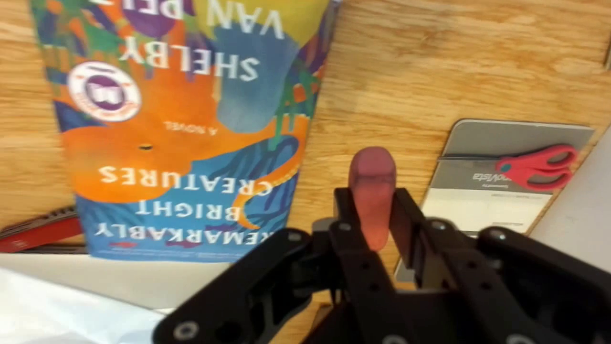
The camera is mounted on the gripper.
Prompt: Distance of the point at (469, 263) from the lens?
Response: 3.9 inches

Prompt: Is the point at (598, 294) further away from the camera than the point at (408, 35)? Write 1 for yes and 0 for no.
Response: 0

Prompt: I want to know how far the point at (401, 76) is from the camera.
Response: 10.3 inches

Prompt: If I'm looking through this camera, how far away is the point at (436, 286)?
Response: 4.3 inches

